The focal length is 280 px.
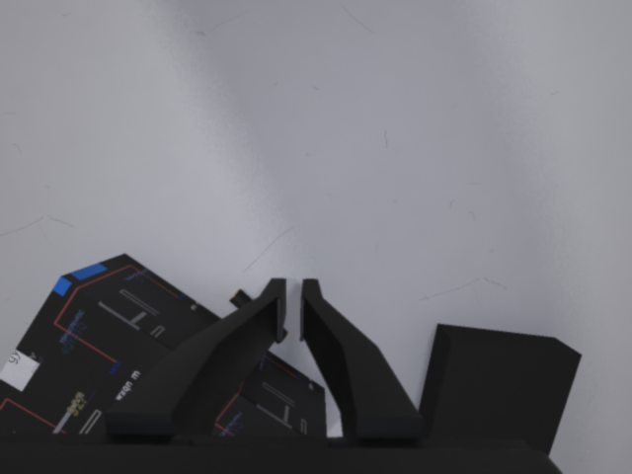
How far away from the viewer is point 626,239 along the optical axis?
18.3cm

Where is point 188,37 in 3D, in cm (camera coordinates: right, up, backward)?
(-7.4, 11.5, -16.2)

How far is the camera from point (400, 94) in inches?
6.58

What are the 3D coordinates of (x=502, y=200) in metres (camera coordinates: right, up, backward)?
(0.118, 0.023, -0.179)

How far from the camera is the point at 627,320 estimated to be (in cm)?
19.3

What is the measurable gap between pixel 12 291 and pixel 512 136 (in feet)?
1.114

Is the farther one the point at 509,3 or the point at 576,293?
the point at 576,293

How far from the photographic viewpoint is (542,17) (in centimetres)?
16.0

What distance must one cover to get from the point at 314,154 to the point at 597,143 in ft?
0.571

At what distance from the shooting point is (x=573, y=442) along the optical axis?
0.211 meters

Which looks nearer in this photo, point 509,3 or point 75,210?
point 509,3

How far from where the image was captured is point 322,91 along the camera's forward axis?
0.167 m

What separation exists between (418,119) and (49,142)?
0.739 ft

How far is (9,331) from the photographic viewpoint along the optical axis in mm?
194

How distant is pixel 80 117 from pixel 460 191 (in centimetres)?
23.8

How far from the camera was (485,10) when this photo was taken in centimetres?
15.9
